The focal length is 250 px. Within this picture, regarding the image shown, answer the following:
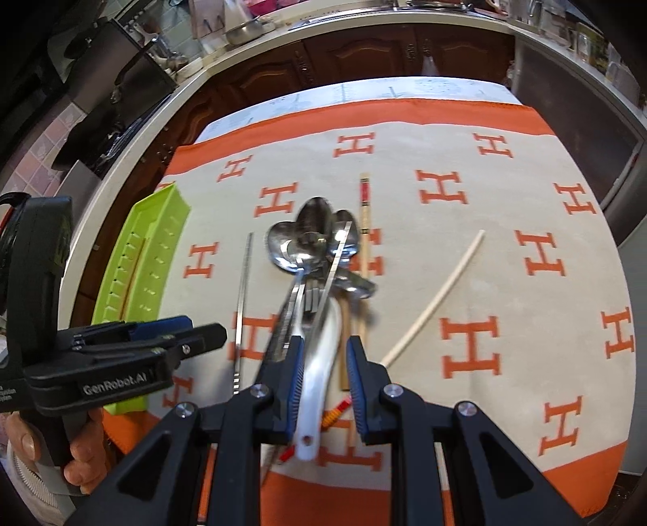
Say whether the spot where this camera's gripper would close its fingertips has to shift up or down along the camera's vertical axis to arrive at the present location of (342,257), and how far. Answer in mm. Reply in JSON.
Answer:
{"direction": "up", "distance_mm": 53}

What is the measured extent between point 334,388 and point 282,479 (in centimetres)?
8.8

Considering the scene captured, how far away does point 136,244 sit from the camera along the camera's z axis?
0.306 meters

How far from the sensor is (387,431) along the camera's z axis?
0.208 ft

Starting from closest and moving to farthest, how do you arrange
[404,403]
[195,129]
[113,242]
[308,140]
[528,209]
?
[404,403] < [528,209] < [308,140] < [113,242] < [195,129]

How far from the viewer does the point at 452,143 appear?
0.228 metres

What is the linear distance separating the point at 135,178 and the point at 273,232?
0.453 m

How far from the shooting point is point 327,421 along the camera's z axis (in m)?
0.151

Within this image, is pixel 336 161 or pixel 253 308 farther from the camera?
pixel 336 161

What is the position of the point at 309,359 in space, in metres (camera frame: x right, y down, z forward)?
(-0.010, 0.056, 0.165)

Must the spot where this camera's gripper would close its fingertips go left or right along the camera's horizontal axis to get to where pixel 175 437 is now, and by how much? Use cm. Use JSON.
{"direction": "left", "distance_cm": 4.6}

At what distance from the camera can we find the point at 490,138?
0.218 m

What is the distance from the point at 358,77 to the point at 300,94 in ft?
1.423

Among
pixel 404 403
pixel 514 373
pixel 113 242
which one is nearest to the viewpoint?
pixel 404 403

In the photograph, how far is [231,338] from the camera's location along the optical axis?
8.04 inches

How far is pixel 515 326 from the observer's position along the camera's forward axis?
0.464 ft

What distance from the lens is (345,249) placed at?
19.9 cm

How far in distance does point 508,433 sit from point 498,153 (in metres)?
0.280

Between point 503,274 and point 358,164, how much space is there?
18.3 cm

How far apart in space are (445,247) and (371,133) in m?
0.179

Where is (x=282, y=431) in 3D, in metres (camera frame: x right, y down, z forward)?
(-0.013, 0.048, 0.065)

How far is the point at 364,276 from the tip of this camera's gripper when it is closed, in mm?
78

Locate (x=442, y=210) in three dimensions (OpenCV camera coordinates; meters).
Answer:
(0.105, -0.060, 0.198)

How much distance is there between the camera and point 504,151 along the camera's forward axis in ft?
0.675

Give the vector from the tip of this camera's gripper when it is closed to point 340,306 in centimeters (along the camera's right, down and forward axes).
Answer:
(1.1, -1.6, 4.9)

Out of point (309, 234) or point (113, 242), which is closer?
point (309, 234)

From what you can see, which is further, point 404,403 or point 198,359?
point 198,359
